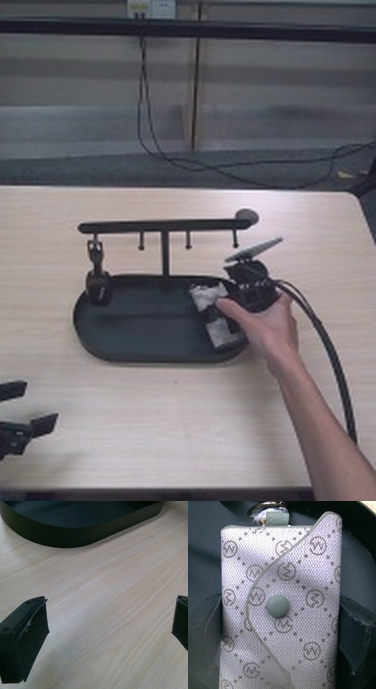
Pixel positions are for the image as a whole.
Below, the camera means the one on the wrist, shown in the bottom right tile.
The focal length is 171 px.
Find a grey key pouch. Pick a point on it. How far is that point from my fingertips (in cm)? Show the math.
Where the fingertips would meet: pixel (274, 604), depth ≈ 11.2 cm
Grey key pouch: pixel (281, 614), depth ≈ 7.6 cm
Forward = object depth − fingertip depth = 7.6 − 11.2 = -3.6 cm
Right of the fingertips ≈ 0.1 cm
Down from the fingertips ≈ 0.2 cm
Total distance = √(forward² + right² + down²) = √((-3.6)² + 0.1² + 0.2²) = 3.6 cm
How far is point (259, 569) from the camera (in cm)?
7.7
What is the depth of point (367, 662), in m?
0.066
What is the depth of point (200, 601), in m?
0.141
